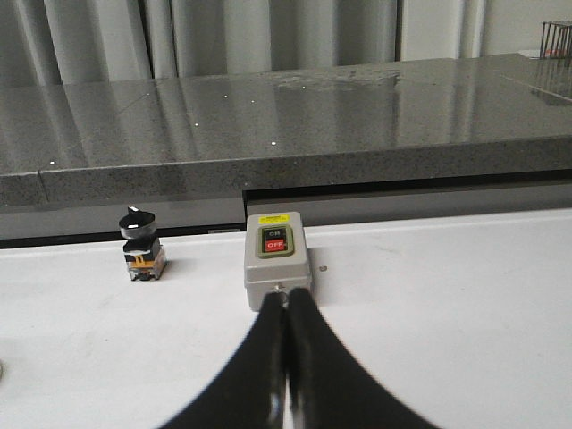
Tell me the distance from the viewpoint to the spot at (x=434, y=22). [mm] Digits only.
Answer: 1013
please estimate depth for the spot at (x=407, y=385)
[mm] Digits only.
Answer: 318
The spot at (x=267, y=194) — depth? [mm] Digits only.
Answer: 536
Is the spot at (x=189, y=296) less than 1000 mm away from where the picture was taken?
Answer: yes
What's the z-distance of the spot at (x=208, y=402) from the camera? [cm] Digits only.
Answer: 6.7
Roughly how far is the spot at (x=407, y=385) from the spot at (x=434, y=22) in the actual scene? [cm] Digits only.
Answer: 91.9
